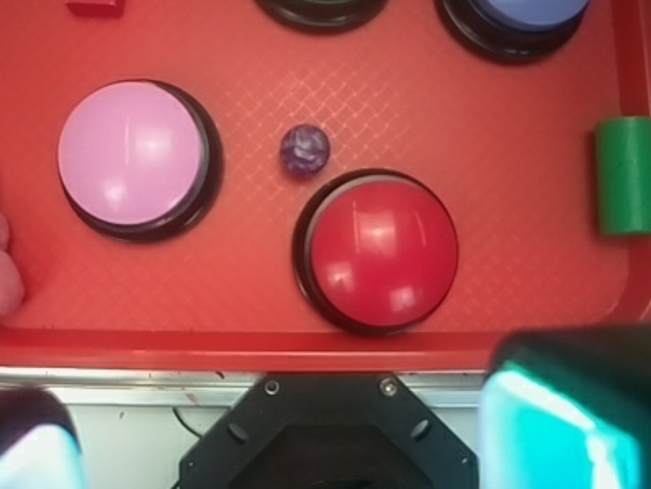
**distance from camera to the surface at (164, 314)? [centimetres] Answer in a sentence.**
From the viewpoint of this photo, the surface at (164, 314) is 28.5 cm away.

**How far away from the viewer does the surface at (244, 139) sit? [centimetres] Answer in a sentence.**
The estimated depth of the surface at (244, 139) from the camera is 29.3 cm.

**Can you estimate how far the surface at (141, 203) is from the surface at (244, 139)? [centimetres] Answer in a sentence.**
The segment joining the surface at (244, 139) and the surface at (141, 203) has a length of 6.8 cm.

**What's the distance between the surface at (460, 287) and the surface at (164, 314)? [centimetres] Answer in a sentence.**
Measured point to point, the surface at (460, 287) and the surface at (164, 314) are 16.2 cm apart.

**Distance, the surface at (489, 211) to the surface at (116, 38)? [centimetres] Answer in a sentence.**
The surface at (116, 38) lies at a distance from the surface at (489, 211) of about 23.0 cm.

**How far off is the surface at (509, 59) from whoever took this picture? [centimetres] Answer in a sentence.**
The depth of the surface at (509, 59) is 30.5 cm.

**farther from camera: the surface at (460, 287) or the surface at (141, 203)? Answer in a sentence.**
Between the surface at (460, 287) and the surface at (141, 203), the more distant from the lens is the surface at (460, 287).

**What's the range from the camera to the surface at (489, 211)? [centimetres] Answer in a sentence.**
From where the picture was taken, the surface at (489, 211) is about 30.5 cm away.

